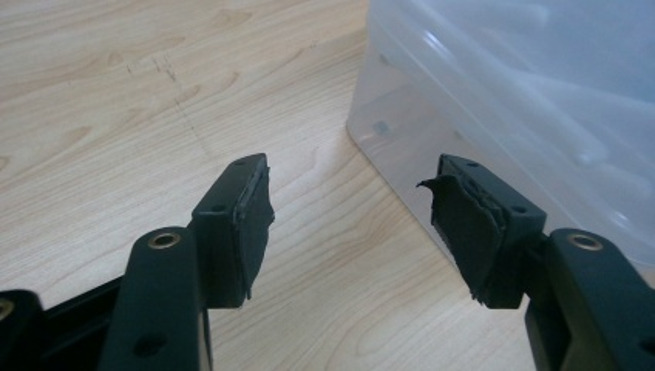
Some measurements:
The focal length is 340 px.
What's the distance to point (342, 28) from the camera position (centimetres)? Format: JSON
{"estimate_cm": 32.1}

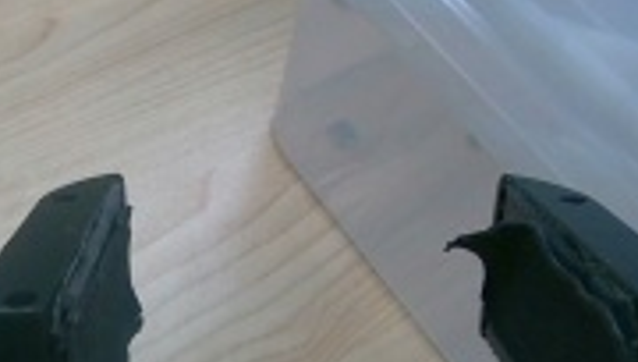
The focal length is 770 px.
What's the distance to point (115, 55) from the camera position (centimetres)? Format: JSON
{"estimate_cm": 31.1}

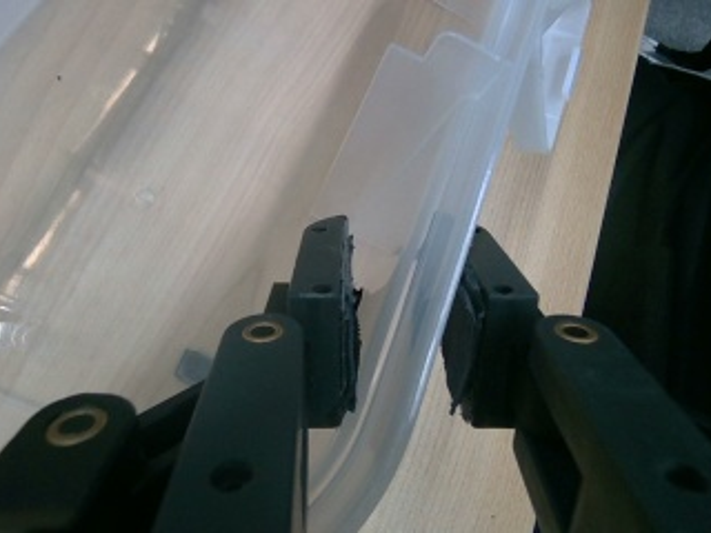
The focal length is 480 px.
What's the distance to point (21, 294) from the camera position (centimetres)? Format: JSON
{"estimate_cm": 14.9}

